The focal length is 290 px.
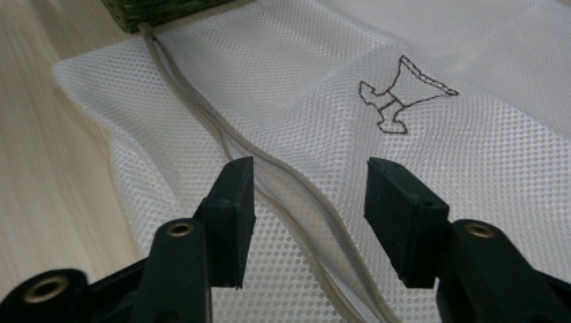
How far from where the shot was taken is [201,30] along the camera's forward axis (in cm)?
26.7

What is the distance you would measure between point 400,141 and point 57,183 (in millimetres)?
222

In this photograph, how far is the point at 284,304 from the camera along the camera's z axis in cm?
14.3

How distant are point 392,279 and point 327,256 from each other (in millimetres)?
36

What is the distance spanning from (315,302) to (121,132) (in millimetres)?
152

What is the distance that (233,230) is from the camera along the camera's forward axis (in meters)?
0.07

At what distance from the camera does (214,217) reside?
7.4 centimetres

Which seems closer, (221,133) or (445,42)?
(221,133)

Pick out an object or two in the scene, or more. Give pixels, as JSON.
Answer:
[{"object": "mesh", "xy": [472, 167]}]

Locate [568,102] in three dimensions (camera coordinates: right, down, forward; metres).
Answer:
(0.233, -0.048, 0.239)

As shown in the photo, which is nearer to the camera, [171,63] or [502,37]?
[171,63]

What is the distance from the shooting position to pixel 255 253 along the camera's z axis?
0.16 m

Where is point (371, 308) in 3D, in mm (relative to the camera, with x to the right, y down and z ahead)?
(42, 72, 141)

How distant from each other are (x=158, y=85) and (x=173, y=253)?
193 millimetres

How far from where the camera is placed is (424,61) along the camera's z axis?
0.792 feet

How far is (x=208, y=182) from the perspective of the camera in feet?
0.59

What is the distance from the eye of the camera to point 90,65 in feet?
0.73

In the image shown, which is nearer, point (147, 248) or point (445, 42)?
point (147, 248)
